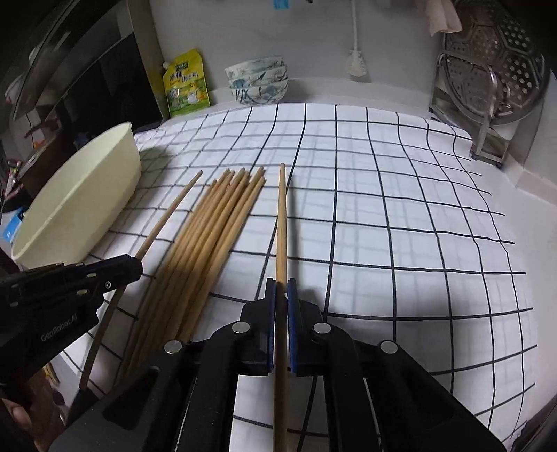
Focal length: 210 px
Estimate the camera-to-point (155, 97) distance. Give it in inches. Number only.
15.4
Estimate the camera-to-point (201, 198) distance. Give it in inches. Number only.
8.2
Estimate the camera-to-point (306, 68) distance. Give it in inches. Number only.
14.4
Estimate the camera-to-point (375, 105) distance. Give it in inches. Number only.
14.0
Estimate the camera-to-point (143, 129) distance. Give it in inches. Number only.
18.2
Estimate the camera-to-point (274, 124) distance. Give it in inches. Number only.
11.8
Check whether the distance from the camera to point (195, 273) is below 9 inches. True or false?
true
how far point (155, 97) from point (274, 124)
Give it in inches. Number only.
14.7
